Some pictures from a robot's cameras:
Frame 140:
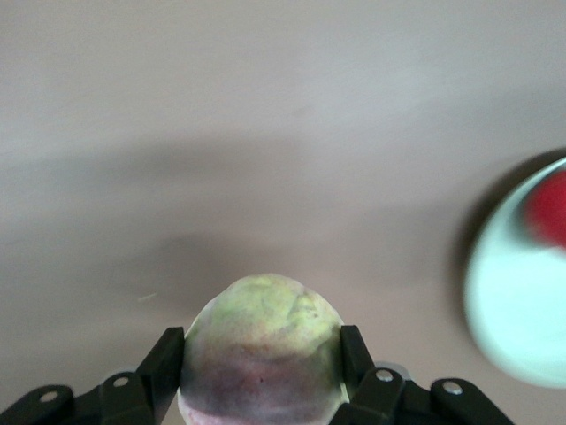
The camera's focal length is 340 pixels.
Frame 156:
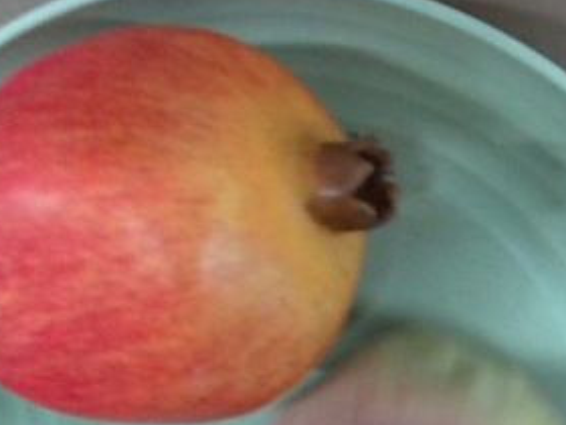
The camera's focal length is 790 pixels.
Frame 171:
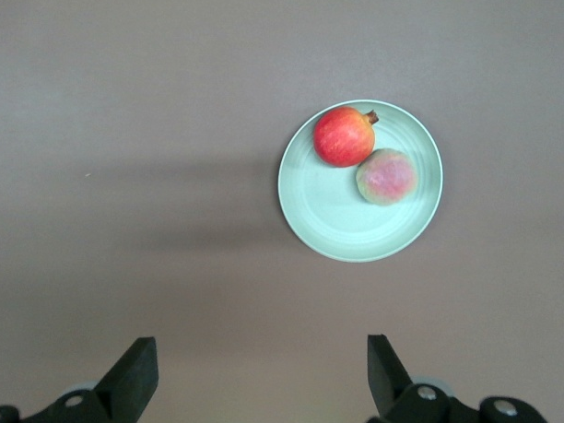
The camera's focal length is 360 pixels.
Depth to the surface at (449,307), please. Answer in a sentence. The surface at (449,307) has a depth from the camera of 21.5 inches.
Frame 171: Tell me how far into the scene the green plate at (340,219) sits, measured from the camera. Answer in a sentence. Looking through the camera, the green plate at (340,219) is about 20.4 inches away.
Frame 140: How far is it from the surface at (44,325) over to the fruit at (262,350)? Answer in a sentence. The distance separating the surface at (44,325) and the fruit at (262,350) is roughly 10.8 inches.
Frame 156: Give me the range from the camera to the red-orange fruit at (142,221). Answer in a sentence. The red-orange fruit at (142,221) is at a depth of 5.2 inches.
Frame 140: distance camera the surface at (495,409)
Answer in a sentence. The estimated depth of the surface at (495,409) from the camera is 3.7 inches.
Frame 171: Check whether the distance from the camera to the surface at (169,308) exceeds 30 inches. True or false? False
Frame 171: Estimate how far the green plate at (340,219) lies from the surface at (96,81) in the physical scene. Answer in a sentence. The distance separating the surface at (96,81) and the green plate at (340,219) is roughly 15.6 inches.
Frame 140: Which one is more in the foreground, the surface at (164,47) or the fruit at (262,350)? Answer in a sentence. Comparing how far the surface at (164,47) and the fruit at (262,350) are from the camera, the nearer is the fruit at (262,350).
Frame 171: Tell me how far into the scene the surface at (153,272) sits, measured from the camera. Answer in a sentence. From the lens, the surface at (153,272) is about 22.1 inches away.
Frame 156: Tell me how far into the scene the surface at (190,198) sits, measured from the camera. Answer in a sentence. The camera is separated from the surface at (190,198) by 5.2 inches.
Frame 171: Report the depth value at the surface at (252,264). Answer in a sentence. The surface at (252,264) has a depth from the camera of 21.6 inches.
